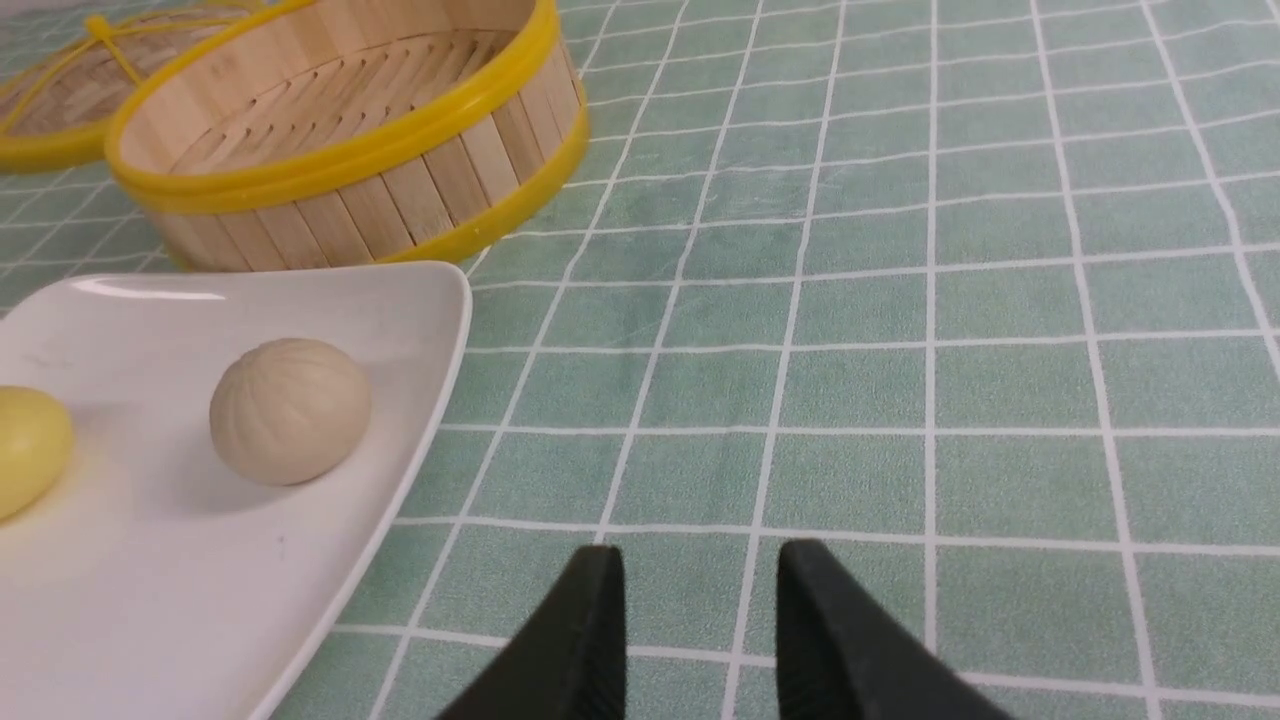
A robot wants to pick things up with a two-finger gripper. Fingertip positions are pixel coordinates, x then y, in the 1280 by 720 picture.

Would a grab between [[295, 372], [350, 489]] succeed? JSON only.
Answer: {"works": true}

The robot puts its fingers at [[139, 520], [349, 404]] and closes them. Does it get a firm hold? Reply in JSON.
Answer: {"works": false, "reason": "finger_hits_object"}

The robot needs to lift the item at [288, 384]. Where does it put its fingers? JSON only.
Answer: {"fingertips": [[192, 500], [407, 361]]}

